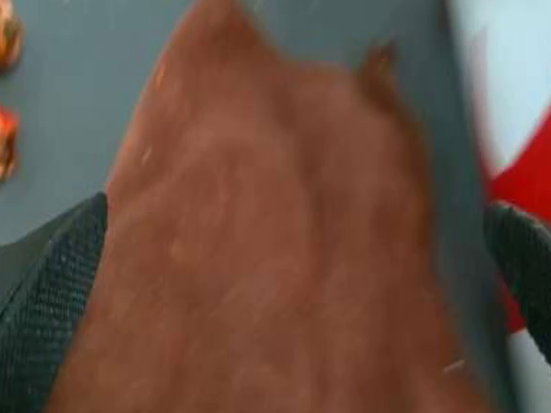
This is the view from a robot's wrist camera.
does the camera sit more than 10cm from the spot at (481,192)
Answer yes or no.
yes
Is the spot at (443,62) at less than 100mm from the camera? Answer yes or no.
no
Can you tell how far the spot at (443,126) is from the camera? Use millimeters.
I'd say 257mm.
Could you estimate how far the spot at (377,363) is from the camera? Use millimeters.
Roughly 154mm.
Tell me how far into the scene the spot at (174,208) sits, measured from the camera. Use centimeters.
About 17.1cm from the camera.
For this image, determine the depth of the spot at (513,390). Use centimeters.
17.5cm, roughly.
